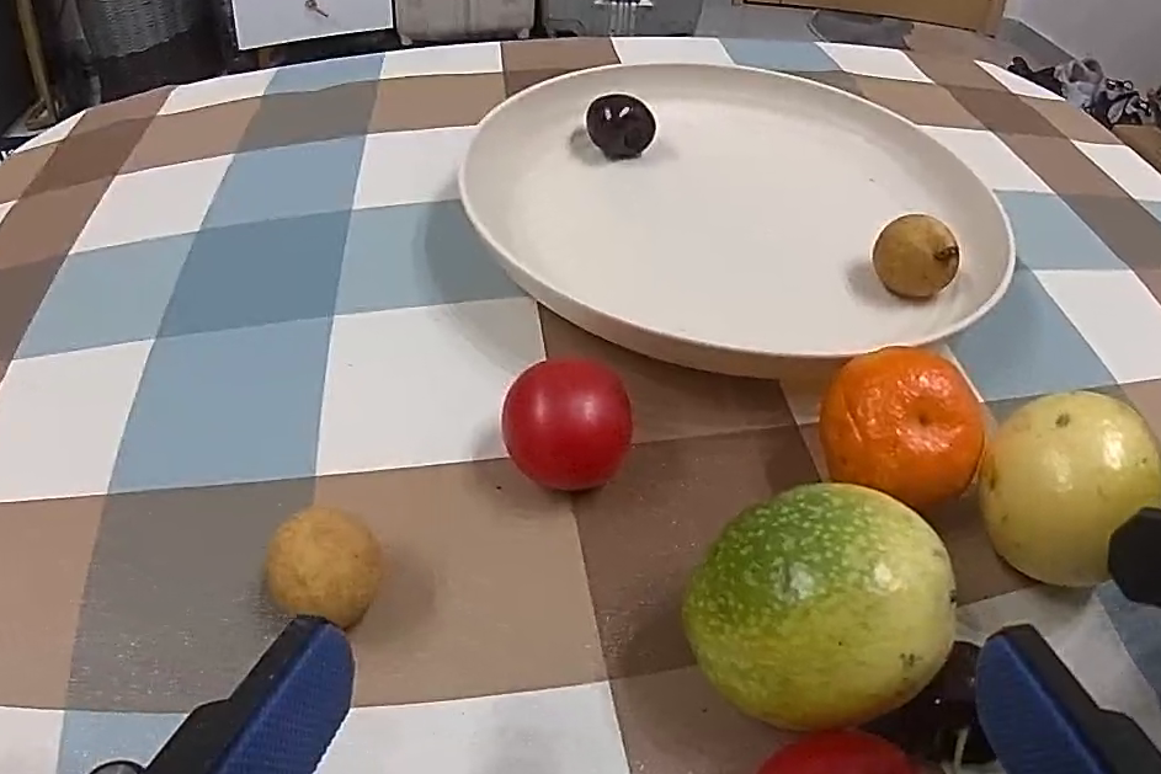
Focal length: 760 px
The z-distance from the camera to the green speckled fruit at [819, 601] is 12 cm.
Between the small tan fruit at [324, 566] and the dark plum at [619, 126], the one that comes first in depth is the small tan fruit.
From the camera's viewpoint, the farther of the yellow-green fruit at [1074, 484] and the cream plate at [743, 250] is the cream plate.
To grasp the red tomato at [566, 422], the gripper must open about 3 cm.
Out of the red tomato at [566, 422] and the small brown fruit at [915, 255], closest to the camera is the red tomato.
